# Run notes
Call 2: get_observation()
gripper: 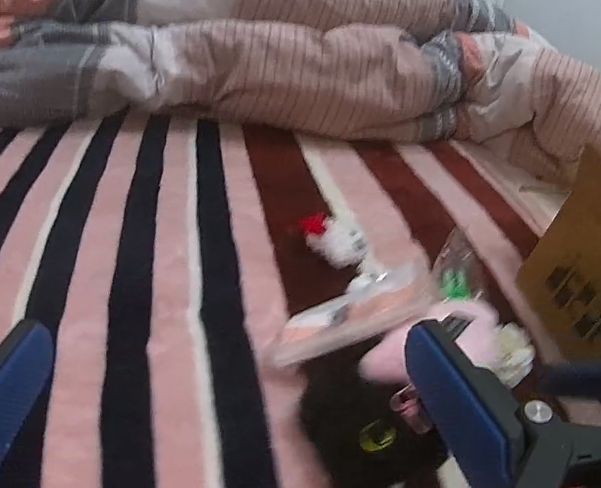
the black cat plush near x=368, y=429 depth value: 22.2cm
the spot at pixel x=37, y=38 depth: 43.0cm
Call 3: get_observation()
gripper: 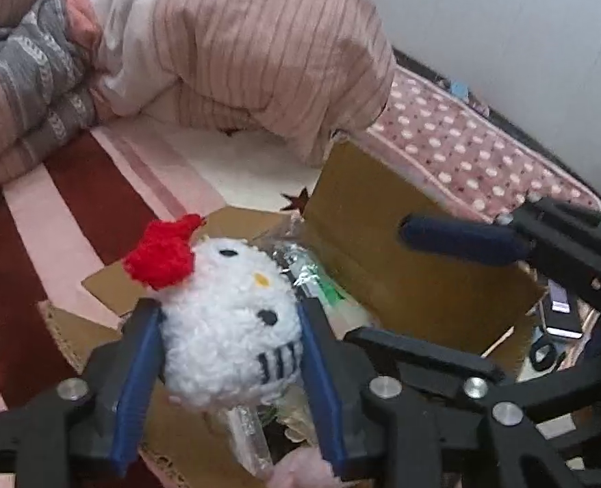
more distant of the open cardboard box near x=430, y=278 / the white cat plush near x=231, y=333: the open cardboard box
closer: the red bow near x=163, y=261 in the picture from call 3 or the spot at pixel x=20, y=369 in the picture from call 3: the red bow near x=163, y=261 in the picture from call 3
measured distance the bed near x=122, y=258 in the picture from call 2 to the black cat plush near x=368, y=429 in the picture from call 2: 24.0cm
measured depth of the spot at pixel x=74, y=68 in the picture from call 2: 43.5cm
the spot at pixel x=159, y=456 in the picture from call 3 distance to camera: 11.5cm
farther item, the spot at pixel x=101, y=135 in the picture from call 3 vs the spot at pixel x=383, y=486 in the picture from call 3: the spot at pixel x=101, y=135 in the picture from call 3
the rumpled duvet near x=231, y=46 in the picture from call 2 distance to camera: 48.7cm
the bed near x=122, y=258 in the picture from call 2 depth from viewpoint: 33.4cm
